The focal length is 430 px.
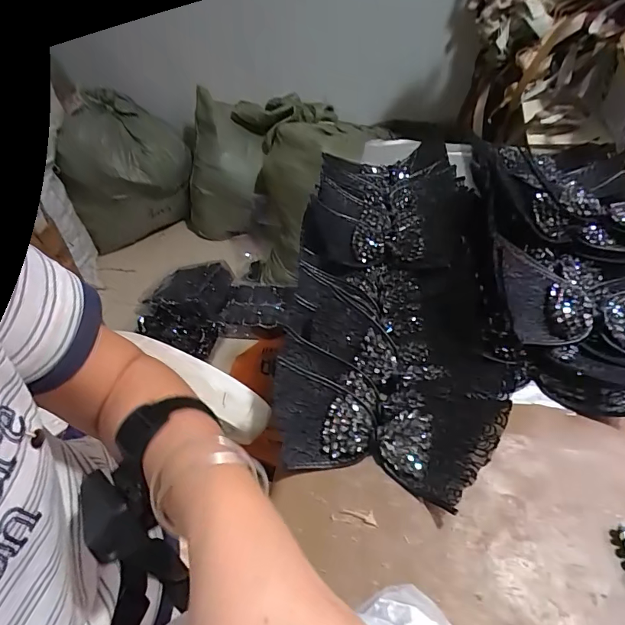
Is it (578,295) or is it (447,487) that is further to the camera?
(578,295)

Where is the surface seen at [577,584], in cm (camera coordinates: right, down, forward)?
(20.2, 20.7, 33.0)

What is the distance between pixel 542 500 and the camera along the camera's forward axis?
36.9cm

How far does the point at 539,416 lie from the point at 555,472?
55 millimetres

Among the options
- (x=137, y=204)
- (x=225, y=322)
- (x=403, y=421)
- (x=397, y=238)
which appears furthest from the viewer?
(x=137, y=204)

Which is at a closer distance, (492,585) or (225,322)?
(492,585)

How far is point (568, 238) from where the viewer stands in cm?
46.8

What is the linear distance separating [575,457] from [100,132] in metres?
1.68

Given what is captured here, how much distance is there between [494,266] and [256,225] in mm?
1285

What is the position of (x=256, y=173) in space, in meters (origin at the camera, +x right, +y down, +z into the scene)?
(-0.206, -0.513, 1.594)

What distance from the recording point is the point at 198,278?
143.8 centimetres

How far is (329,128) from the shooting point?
1504 millimetres

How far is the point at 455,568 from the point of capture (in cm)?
34.0

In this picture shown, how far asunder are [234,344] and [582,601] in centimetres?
115.6

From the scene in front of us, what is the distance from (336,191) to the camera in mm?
586

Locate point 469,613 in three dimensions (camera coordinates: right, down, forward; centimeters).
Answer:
(11.6, 22.3, 32.1)

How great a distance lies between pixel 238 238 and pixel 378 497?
4.747 ft

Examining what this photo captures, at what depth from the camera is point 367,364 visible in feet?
1.42

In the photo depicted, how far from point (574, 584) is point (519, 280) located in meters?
0.26

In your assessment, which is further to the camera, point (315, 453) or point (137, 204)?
point (137, 204)

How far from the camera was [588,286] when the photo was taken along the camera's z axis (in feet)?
1.47

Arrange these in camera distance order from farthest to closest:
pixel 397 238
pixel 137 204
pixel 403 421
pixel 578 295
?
pixel 137 204 > pixel 397 238 > pixel 578 295 > pixel 403 421

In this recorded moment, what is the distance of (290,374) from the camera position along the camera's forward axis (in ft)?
1.34
